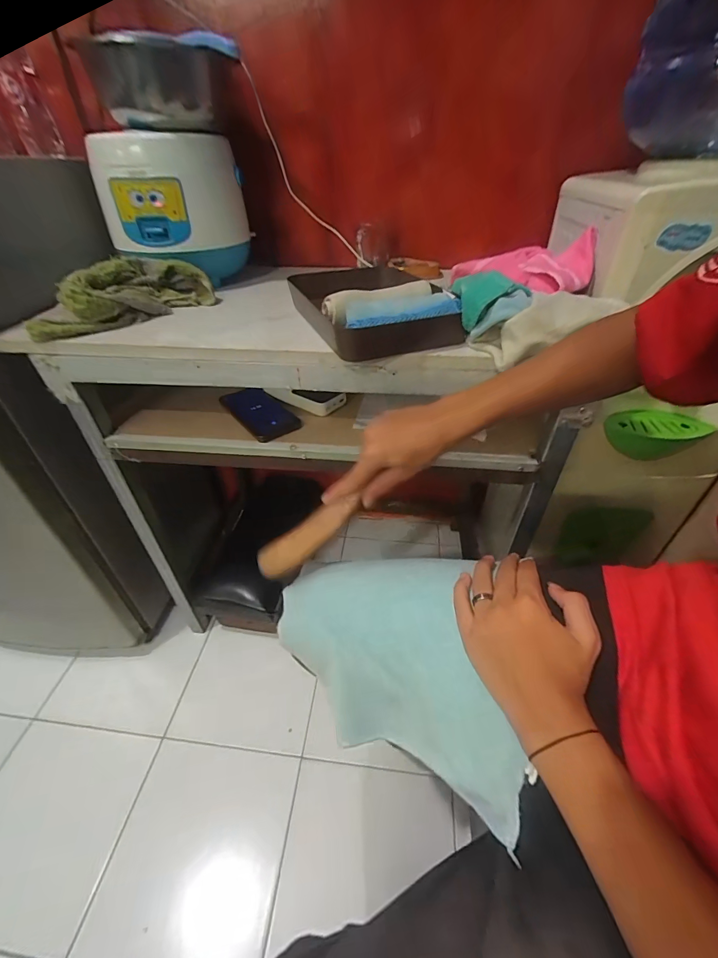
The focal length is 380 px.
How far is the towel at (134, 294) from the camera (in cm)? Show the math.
Opposite edges: (25, 325), (209, 278)
Actual span ≈ 27.5 cm
Span in the image = √((209 - 25)² + (325 - 278)²) = 190 px
Distance = focal length × actual span / span in the image = 380 × 27.5 / 190 = 55.0 cm
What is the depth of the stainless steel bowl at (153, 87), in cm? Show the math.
Opposite edges: (78, 55), (235, 58)
Actual span ≈ 21.2 cm
Span in the image = √((235 - 78)² + (58 - 55)²) = 157 px
Distance = focal length × actual span / span in the image = 380 × 21.2 / 157 = 51.3 cm
